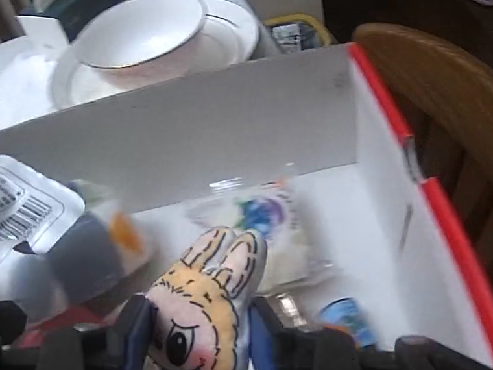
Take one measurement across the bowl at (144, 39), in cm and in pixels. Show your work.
Physical span ≈ 11.1 cm
Edge pixels: (74, 56), (202, 26)
Span in the image = √((202 − 74)² + (56 − 26)²) = 131 px
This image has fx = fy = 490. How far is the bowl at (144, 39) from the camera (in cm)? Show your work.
Depth = focal length × physical span ÷ span in the image = 490 × 11.1 ÷ 131 = 41.5 cm
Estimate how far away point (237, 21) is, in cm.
44.4
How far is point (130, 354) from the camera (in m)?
0.10
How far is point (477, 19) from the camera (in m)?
1.66
